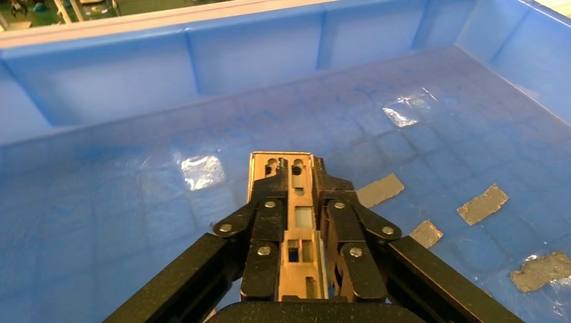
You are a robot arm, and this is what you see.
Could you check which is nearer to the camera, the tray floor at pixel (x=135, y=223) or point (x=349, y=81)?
tray floor at pixel (x=135, y=223)
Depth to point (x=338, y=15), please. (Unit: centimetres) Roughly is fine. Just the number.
27
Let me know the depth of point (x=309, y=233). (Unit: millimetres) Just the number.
164
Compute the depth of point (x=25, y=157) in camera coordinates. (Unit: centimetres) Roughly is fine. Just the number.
23
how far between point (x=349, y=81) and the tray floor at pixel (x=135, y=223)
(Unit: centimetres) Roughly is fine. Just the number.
23
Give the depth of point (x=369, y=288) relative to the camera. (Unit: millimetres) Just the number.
80
